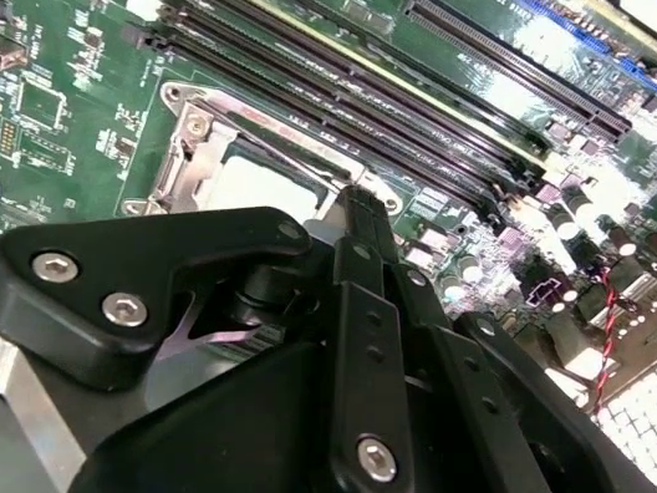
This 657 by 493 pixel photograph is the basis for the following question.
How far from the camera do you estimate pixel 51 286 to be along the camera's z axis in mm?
69

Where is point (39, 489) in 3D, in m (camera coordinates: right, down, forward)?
(-0.104, 0.088, 0.172)

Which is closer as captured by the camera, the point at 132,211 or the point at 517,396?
the point at 517,396

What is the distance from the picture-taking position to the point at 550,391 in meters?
0.107

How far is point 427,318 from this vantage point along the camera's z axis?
0.112 meters

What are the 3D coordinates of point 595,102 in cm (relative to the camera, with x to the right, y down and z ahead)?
(9.1, -4.9, 16.9)

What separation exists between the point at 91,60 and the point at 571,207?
190mm

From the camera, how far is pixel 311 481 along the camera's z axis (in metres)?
0.063

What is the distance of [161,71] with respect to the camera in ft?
0.579

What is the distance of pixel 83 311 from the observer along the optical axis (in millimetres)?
68

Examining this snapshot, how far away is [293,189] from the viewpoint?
19.2 cm

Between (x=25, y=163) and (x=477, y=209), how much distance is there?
0.185m

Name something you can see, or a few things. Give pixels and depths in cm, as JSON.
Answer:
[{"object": "cpu", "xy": [254, 184], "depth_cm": 19.1}]

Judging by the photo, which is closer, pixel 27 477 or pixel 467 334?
pixel 467 334

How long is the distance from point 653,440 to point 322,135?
0.169 m

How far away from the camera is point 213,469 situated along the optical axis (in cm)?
5.9

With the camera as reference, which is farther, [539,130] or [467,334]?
[539,130]

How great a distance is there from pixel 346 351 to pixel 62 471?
0.044 metres
